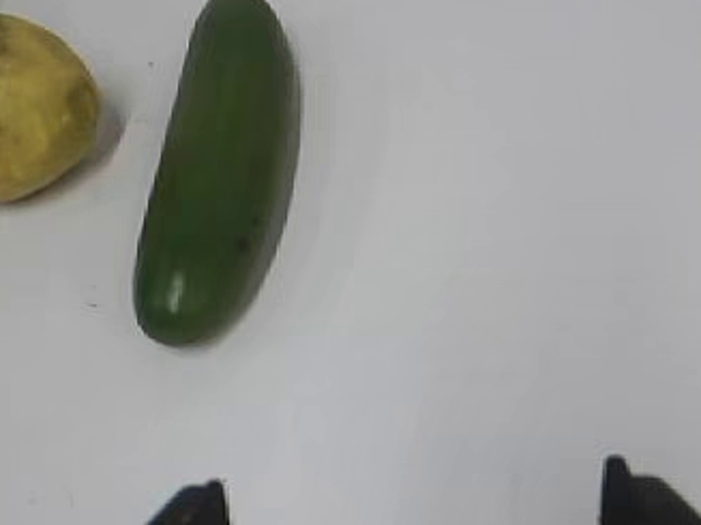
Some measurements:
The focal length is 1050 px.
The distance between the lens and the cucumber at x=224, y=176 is 39.8 cm.
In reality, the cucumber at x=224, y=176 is 5.2 cm wide.
